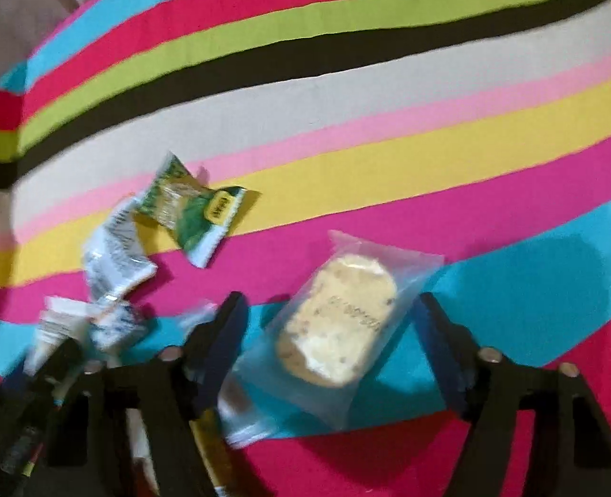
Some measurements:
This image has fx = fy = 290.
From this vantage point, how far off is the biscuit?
Around 10.9 centimetres.
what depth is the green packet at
Around 15.4 centimetres.
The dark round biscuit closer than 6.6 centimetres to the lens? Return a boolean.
Dark round biscuit not found.
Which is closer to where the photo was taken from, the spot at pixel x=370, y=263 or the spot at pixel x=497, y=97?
The spot at pixel x=370, y=263.
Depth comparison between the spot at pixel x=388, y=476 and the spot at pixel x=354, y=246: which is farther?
The spot at pixel x=354, y=246.
